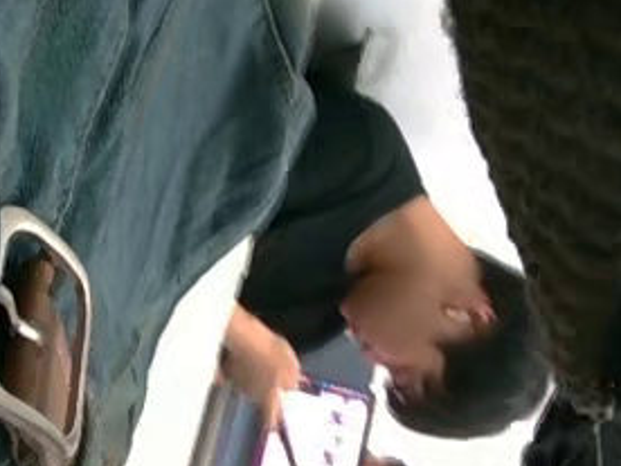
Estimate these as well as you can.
[request] How much distance separates the camera from point x=244, y=210? In mm, please. Roughly is fine.
[reply] 315 millimeters
[request] How far into the scene is the silver buckle located at x=46, y=323, counting from the camera? In mm, please. Roughly is fine.
[reply] 134 millimeters
[request] Which sits further from the lens, point x=561, y=343 or point x=203, y=46?
[reply] point x=203, y=46
[request] How far does point x=221, y=158 lie from the point of view of this shot? In mm, please. Roughly is fine.
[reply] 302 millimeters
[request] Work out how far point x=592, y=363 is from the camera's viewpoint. In mm, please. Roughly is fine.
[reply] 83 millimeters
[request] Is point x=118, y=59 more than 200 millimeters from where the picture was taken? (Y/N)
[reply] N
[request] What's the distance to point x=151, y=298 from the camera position? In mm, please. Roughly is fine.
[reply] 283 millimeters
[request] Next, the distance between the silver buckle located at x=46, y=323 and point x=221, y=158. In mm, please. Roughly is fine.
[reply] 173 millimeters
